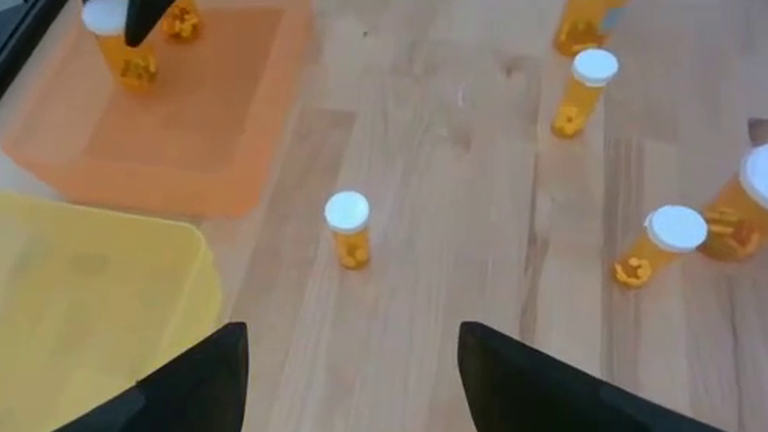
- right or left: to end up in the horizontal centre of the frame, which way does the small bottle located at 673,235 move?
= left
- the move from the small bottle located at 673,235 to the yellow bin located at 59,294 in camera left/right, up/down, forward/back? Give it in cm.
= 37.9 left, 3.9 down, 10.5 forward
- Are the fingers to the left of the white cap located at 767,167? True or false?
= True.
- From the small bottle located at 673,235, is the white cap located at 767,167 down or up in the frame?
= up
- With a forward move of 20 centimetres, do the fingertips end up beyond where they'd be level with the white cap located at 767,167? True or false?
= True.
